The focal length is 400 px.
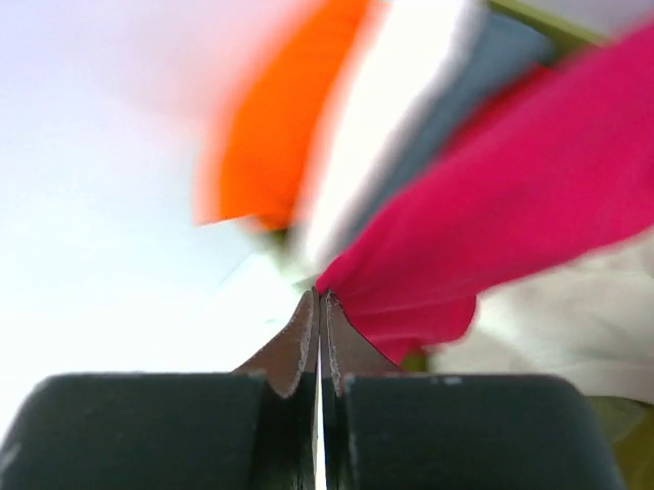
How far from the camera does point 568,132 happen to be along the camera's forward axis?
20.2 cm

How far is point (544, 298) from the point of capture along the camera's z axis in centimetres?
34.2

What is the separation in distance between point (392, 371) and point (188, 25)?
11.40 inches

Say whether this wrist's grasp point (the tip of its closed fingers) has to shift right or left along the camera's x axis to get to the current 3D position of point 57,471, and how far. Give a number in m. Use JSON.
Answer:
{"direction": "left", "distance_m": 0.018}

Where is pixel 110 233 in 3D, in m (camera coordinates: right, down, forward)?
(-0.192, -0.011, 0.355)

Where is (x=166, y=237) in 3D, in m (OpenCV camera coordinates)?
(-0.159, -0.009, 0.398)

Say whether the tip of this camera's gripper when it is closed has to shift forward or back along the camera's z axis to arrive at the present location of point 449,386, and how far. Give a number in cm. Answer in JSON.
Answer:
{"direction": "back", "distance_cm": 11.5}

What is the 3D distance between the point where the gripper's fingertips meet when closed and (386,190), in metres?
0.159

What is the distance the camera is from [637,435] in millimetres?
302

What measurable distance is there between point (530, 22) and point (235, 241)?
352 mm

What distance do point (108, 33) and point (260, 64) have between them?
0.379ft

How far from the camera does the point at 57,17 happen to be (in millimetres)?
233

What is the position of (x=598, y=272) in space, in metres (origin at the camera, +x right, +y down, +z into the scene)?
(0.230, 0.022, 0.333)

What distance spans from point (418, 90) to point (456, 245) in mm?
150

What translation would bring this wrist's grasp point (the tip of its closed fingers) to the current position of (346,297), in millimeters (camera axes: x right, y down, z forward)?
(11, 0, 16)

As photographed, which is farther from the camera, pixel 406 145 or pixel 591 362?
pixel 591 362

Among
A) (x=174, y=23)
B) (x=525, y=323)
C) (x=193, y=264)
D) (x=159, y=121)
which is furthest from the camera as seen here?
(x=193, y=264)

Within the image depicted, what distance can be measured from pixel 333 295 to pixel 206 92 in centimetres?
24.7

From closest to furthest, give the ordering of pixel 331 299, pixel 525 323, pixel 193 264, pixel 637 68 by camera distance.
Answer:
pixel 331 299 < pixel 637 68 < pixel 525 323 < pixel 193 264

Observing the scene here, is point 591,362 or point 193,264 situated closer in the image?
point 591,362

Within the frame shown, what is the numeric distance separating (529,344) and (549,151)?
0.668 ft

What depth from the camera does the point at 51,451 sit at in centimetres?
3.0

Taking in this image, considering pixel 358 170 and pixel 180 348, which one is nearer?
pixel 358 170

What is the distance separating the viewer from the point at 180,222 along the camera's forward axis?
39.5 centimetres

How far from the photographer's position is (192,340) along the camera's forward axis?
0.529 metres

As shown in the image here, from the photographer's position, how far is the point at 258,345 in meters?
0.488

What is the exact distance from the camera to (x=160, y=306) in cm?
46.3
